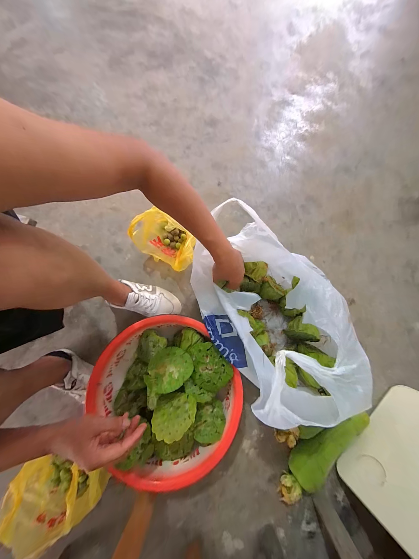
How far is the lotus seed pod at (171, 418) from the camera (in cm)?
38.8
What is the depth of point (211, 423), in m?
0.415
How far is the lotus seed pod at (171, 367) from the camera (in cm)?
43.0
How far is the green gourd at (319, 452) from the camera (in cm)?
44.8
